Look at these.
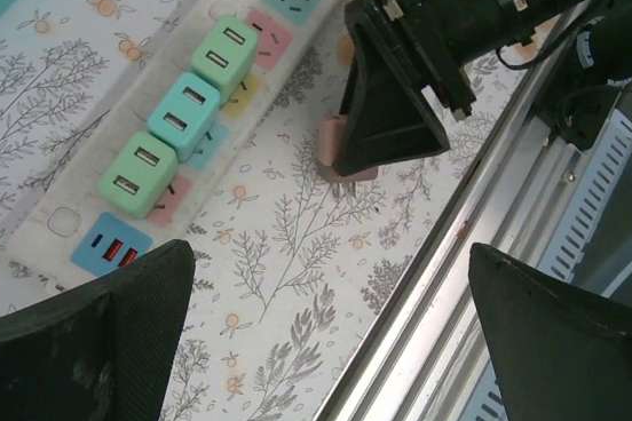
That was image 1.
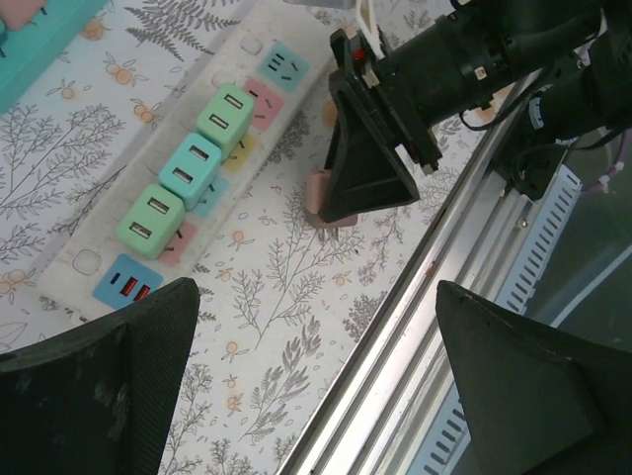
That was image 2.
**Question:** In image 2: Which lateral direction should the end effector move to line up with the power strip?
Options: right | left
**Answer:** left

